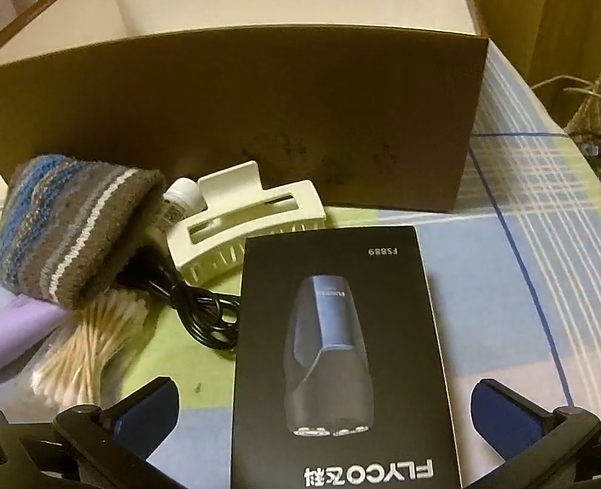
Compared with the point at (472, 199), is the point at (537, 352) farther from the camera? No.
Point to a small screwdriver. I can't see the small screwdriver here.
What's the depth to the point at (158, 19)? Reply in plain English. From where the picture was taken, the point at (158, 19) is about 434 millimeters away.
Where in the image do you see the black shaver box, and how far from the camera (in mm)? (343, 370), 143 millimeters
